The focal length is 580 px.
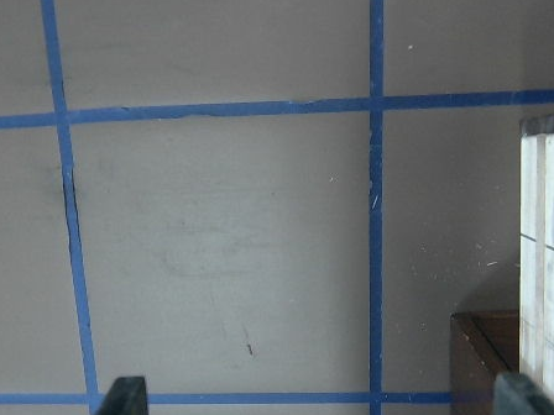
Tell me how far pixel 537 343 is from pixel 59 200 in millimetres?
351

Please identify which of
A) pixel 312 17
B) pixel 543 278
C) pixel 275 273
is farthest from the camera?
pixel 275 273

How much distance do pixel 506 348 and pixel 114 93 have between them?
0.331m

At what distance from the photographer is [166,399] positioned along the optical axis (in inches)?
18.66

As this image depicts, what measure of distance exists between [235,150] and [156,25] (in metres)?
0.106

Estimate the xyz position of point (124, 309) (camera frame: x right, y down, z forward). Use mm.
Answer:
(-123, 82, 464)

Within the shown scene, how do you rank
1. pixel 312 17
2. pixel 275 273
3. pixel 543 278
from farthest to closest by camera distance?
pixel 275 273 > pixel 312 17 > pixel 543 278

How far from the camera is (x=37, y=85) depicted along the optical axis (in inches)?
17.33

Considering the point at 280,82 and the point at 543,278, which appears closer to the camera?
the point at 543,278

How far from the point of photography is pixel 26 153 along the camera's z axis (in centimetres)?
44.9

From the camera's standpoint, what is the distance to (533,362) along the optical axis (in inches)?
12.24

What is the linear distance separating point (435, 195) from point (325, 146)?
0.090 m

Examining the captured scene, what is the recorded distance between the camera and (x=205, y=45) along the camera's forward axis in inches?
16.83

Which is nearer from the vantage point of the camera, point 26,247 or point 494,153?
point 494,153

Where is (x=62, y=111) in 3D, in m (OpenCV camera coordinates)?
(-0.162, -0.072, 0.442)

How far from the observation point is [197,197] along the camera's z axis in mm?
445

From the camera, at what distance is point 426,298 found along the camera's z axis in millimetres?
446

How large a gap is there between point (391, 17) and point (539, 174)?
178 millimetres

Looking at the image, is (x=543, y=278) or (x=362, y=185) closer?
(x=543, y=278)

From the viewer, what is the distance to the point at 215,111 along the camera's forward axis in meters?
0.434

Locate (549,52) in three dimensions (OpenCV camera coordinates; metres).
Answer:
(0.192, -0.109, 0.413)

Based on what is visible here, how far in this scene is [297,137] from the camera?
0.434m

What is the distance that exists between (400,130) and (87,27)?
0.241 metres
